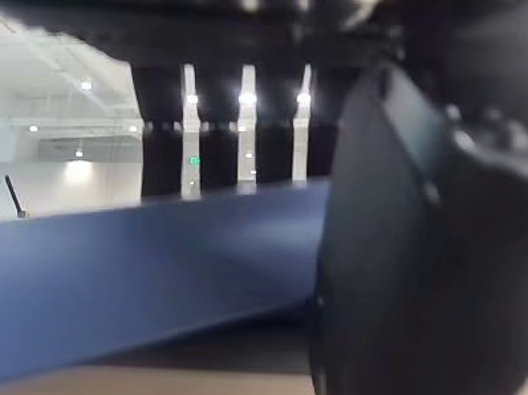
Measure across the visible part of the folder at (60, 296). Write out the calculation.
Physical size ~ 2.6 cm
Edge pixels: (50, 216), (69, 364)
Size in pixels = sqrt((69 - 50)**2 + (364 - 216)**2) = 149 px
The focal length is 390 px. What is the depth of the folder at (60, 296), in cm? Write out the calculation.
Distance from the camera = focal length * physical size / size in pixels = 390 * 2.6 / 149 = 6.8 cm
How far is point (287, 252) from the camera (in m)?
0.08
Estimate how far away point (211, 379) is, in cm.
7.7
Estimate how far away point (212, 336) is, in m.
0.08
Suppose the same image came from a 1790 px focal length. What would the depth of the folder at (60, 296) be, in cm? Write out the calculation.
Distance from the camera = focal length * physical size / size in pixels = 1790 * 2.6 / 149 = 31.2 cm
